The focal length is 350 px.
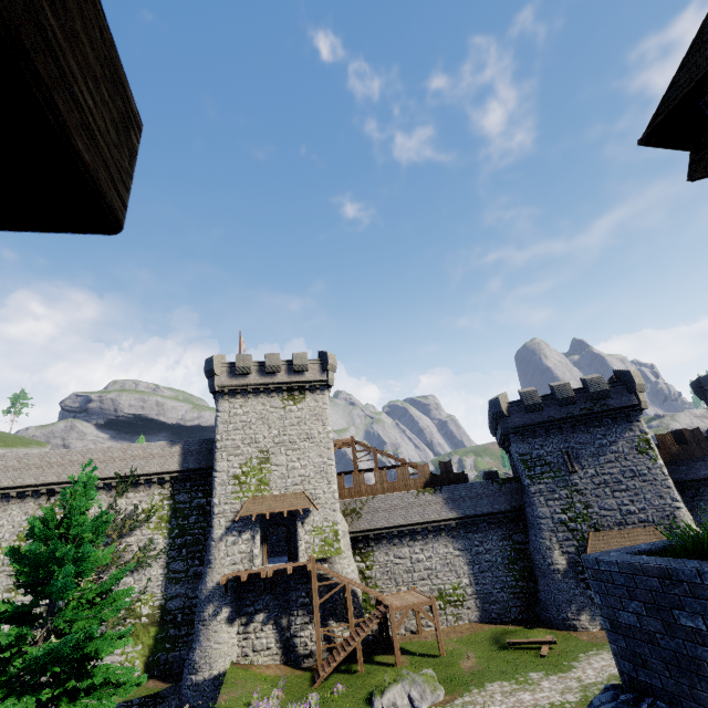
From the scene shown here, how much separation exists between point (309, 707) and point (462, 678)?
28.2 feet

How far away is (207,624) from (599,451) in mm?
31428

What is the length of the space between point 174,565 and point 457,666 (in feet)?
70.1

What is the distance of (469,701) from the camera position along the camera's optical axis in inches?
695

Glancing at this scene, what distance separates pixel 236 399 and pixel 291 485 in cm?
877

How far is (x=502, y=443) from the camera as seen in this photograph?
35.9 metres

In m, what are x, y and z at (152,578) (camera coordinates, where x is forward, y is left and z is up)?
(27.11, 15.46, -17.16)

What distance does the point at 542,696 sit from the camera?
17.3 meters

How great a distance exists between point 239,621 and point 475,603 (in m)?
17.9

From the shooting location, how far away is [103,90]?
61cm

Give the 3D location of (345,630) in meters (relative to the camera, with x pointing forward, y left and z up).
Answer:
(25.08, 0.59, -19.55)

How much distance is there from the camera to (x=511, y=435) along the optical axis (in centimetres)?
3072

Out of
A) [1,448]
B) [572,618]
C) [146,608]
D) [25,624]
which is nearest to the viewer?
[25,624]

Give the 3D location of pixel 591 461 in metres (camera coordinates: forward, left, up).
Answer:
(28.06, -18.81, -8.55)

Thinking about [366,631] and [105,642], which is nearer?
[105,642]

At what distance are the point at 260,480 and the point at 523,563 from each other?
22.4 metres

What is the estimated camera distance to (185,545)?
1117 inches

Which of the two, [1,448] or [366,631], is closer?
[366,631]

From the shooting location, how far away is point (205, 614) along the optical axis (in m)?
24.1

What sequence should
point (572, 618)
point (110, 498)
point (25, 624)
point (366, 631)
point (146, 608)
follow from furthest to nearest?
point (110, 498), point (146, 608), point (572, 618), point (366, 631), point (25, 624)

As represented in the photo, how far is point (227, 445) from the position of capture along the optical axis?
29375 mm

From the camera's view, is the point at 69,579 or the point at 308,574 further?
the point at 308,574

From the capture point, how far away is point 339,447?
36.8 m
